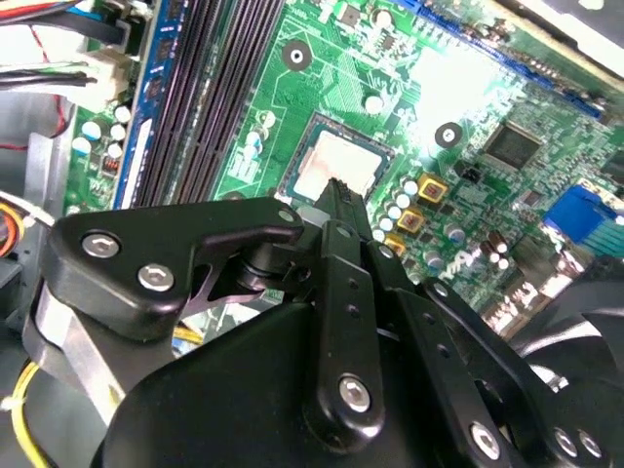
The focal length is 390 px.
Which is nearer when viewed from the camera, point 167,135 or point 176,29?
point 176,29

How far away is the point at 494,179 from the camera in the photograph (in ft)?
0.602

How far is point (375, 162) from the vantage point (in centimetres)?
17.5

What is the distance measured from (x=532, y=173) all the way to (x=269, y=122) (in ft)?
0.411

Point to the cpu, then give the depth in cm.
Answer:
[341, 161], 17.5 cm

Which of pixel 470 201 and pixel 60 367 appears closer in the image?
pixel 60 367

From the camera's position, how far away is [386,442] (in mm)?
67

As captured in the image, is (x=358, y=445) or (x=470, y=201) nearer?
(x=358, y=445)

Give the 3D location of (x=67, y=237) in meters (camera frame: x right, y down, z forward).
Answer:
(-0.045, 0.001, 0.070)

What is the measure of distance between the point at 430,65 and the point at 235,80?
81 millimetres

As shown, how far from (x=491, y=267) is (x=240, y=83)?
0.160 m

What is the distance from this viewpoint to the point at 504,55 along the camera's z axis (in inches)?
5.63

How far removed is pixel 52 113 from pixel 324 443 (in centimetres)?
19.9

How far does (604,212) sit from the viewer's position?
0.169 metres

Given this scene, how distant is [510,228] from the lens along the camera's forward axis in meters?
0.197

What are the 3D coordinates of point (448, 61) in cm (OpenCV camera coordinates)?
(5.7, -6.9, 15.7)

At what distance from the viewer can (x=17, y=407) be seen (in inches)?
7.00

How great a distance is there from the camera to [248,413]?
6.0 centimetres
